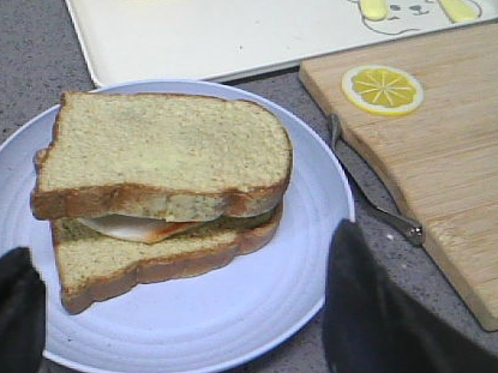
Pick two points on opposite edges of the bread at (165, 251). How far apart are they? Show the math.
Physical span ≈ 12.3 cm
Edges: (58, 267), (271, 237)
Span in pixels = √((271 - 58)² + (267 - 237)²) = 215 px
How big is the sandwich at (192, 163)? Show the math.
Physical span ≈ 15.4 cm
Edges: (34, 214), (287, 134)
Span in pixels = √((287 - 34)² + (214 - 134)²) = 265 px
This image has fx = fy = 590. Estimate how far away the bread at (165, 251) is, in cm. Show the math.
Depth = focal length · physical span / span in pixels = 590 · 12.3 / 215 = 33.8 cm
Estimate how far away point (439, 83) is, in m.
0.44
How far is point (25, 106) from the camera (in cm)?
45.6
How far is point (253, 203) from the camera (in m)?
0.31
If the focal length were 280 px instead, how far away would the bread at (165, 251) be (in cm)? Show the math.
Depth = focal length · physical span / span in pixels = 280 · 12.3 / 215 = 16.0 cm
